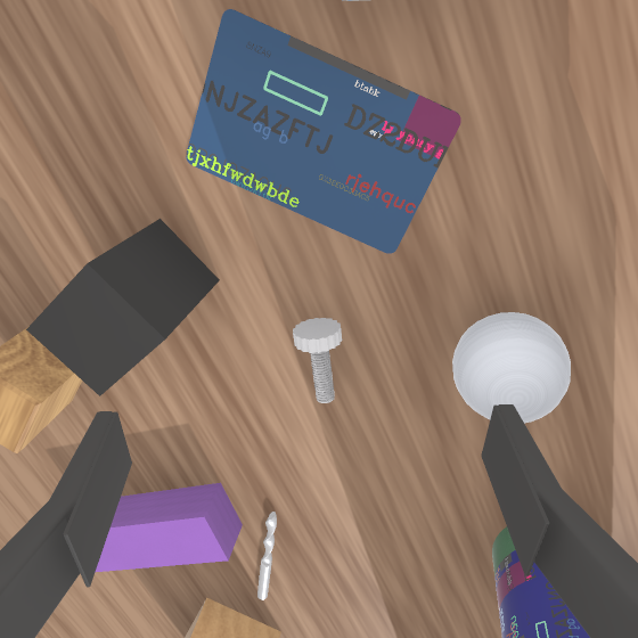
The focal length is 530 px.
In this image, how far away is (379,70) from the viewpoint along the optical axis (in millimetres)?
172

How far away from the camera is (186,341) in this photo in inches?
9.25

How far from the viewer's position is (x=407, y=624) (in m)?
0.293

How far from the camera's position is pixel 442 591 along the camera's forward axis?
276 millimetres

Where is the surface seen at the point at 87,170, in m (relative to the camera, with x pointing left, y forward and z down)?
(0.091, 0.207, -0.058)

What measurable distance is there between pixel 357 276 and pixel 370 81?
7.0 centimetres

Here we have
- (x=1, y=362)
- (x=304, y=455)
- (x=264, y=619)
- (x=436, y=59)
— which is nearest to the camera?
(x=436, y=59)

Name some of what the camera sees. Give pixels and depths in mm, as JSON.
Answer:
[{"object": "card", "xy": [317, 132], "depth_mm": 184}, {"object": "ball", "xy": [512, 366], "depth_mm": 170}, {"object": "bolt", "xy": [318, 344], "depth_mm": 201}, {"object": "block", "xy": [123, 305], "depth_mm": 170}]

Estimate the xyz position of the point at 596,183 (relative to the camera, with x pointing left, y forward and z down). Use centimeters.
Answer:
(-9.2, 17.6, -4.5)

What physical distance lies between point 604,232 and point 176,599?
308 millimetres

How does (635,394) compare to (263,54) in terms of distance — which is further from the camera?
(635,394)

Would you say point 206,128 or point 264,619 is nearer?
point 206,128

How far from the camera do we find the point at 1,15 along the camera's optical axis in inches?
7.35

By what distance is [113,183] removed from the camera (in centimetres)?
20.8

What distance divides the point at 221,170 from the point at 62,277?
0.092m

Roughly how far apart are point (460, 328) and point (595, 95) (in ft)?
0.297

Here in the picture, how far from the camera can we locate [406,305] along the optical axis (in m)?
0.208

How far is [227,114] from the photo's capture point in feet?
0.613
